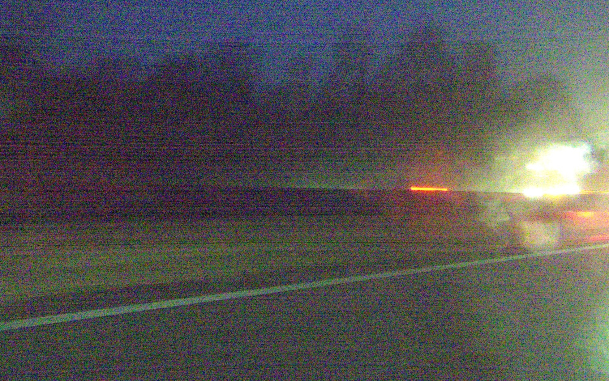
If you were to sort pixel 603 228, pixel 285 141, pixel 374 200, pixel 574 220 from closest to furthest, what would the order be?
pixel 374 200 < pixel 574 220 < pixel 603 228 < pixel 285 141

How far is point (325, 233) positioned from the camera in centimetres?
727

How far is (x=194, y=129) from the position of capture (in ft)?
108

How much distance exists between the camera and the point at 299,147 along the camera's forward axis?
3960 cm

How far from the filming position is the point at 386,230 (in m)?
8.01

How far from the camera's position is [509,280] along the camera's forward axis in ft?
19.4

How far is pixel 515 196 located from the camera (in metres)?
14.3

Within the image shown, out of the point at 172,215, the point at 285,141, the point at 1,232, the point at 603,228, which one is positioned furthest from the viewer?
the point at 285,141

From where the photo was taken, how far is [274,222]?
6.85 m

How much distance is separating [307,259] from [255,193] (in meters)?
2.52

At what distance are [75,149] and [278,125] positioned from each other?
18143 mm

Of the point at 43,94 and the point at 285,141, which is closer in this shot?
the point at 43,94

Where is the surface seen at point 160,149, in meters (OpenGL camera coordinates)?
(-12.89, 3.55, -32.58)

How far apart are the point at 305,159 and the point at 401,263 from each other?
32.7 m

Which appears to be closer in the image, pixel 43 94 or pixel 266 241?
pixel 266 241

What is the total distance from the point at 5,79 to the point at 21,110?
2.38 m

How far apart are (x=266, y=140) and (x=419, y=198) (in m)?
28.0

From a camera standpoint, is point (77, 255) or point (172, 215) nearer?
point (77, 255)

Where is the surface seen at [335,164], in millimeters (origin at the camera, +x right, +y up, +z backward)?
(5238, 4298, -60045)

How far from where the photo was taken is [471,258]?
7.68m

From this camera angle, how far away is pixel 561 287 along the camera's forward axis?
5.50m

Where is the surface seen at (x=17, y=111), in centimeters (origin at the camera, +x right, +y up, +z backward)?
(-2182, 580, -2828)

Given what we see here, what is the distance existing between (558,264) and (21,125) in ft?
116
